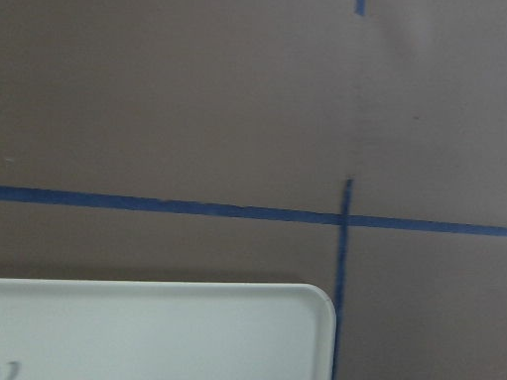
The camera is 37.7 centimetres above the table.
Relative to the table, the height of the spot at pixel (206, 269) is 0.0 centimetres.
